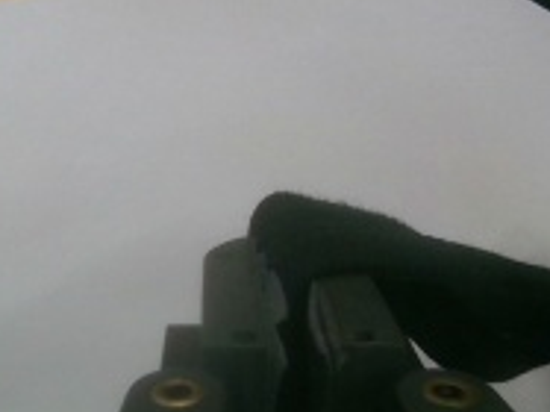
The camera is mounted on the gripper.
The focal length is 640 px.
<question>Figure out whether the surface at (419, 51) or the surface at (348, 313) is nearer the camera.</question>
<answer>The surface at (348, 313).</answer>
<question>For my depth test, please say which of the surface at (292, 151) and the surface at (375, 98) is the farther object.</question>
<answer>The surface at (375, 98).</answer>
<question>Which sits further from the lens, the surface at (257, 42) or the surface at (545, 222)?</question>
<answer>The surface at (257, 42).</answer>
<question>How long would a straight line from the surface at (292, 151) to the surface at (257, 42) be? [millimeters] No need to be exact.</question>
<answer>96 millimeters.</answer>
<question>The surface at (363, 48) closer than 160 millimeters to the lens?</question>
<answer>No.</answer>
